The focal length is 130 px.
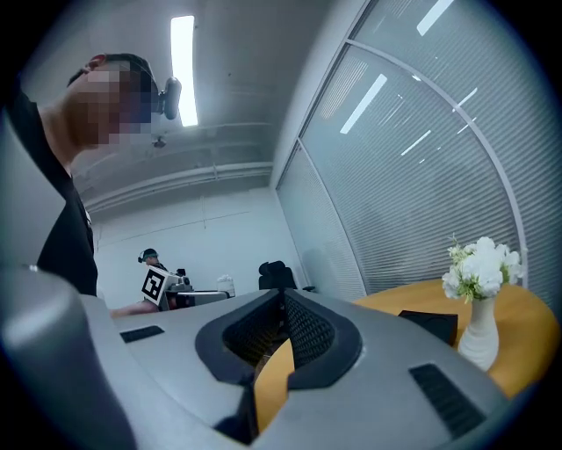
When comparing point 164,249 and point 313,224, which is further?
point 164,249

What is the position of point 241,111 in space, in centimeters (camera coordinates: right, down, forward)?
(-70.2, -193.5, 181.9)

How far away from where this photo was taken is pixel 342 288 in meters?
1.250

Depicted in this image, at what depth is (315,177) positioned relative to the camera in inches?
52.31

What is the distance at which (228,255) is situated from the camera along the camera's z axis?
6.597ft

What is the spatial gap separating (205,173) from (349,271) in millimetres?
2367

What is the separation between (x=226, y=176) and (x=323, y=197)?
164.0cm

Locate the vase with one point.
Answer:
(479, 330)

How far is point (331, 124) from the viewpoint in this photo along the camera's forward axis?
94.8cm

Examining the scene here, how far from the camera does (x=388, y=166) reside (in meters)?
0.649

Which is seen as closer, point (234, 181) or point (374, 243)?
point (374, 243)

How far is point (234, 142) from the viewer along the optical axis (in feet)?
7.037

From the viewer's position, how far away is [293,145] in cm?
150.3

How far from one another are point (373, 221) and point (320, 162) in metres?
0.742

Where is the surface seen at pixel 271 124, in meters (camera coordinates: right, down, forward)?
(-0.173, -1.682, 1.930)

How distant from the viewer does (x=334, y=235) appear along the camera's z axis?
49.11 inches

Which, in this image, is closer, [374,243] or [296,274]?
[374,243]

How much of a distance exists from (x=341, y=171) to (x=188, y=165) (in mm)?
2560
